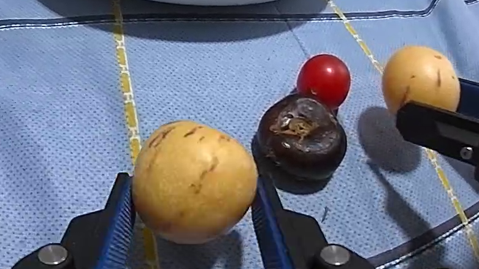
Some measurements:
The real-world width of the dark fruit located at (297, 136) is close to 0.04 m.
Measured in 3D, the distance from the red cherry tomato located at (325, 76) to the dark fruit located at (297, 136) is 0.04 m.
